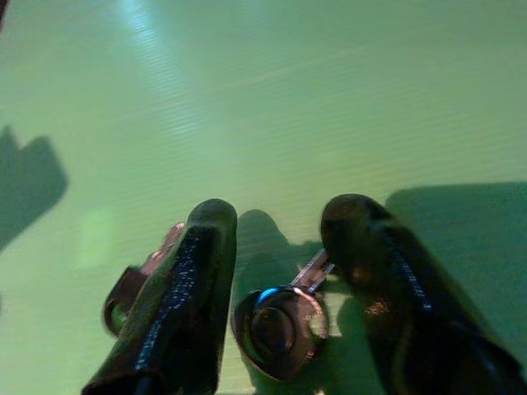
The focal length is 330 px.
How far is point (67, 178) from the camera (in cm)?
14.1
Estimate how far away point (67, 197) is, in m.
0.14
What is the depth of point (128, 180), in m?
0.13
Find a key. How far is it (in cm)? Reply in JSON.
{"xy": [278, 324], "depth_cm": 8.5}
